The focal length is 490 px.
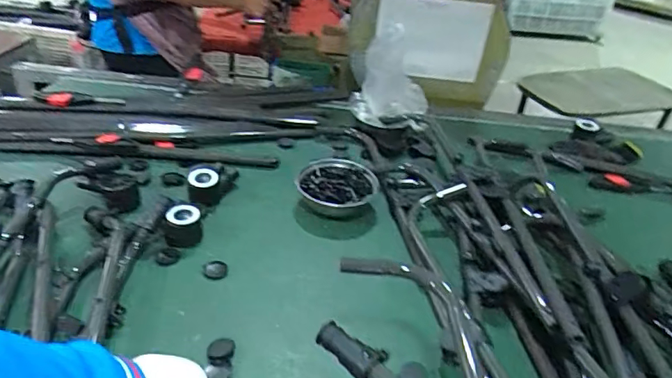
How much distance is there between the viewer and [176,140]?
3.397ft

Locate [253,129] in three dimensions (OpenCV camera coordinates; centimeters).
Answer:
(-18.5, -13.3, 109.3)

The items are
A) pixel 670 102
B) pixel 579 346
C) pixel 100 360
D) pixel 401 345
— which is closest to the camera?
pixel 100 360

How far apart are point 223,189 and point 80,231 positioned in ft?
0.814

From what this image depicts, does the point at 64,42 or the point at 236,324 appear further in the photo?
the point at 64,42

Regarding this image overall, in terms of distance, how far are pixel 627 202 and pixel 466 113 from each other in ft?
1.407

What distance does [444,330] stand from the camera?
653 millimetres

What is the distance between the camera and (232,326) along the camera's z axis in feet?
2.152

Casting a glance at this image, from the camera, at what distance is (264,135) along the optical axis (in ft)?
3.601

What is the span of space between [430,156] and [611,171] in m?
0.421

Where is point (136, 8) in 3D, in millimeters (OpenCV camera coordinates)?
(-595, -539, 1455)

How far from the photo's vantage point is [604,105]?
2288 millimetres

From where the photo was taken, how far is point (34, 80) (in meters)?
1.270

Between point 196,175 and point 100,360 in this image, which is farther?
point 196,175

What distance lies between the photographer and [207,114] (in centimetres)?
111.9

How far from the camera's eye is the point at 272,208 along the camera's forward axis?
88.8cm

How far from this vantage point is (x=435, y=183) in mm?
953

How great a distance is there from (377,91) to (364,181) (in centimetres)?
32.0

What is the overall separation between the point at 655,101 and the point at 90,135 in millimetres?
2416

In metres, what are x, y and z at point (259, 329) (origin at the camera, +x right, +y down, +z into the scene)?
(-0.102, 0.189, 0.653)

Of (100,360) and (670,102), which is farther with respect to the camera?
(670,102)

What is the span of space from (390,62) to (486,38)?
390mm

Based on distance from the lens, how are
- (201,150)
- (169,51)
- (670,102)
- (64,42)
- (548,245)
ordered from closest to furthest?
1. (548,245)
2. (201,150)
3. (169,51)
4. (64,42)
5. (670,102)
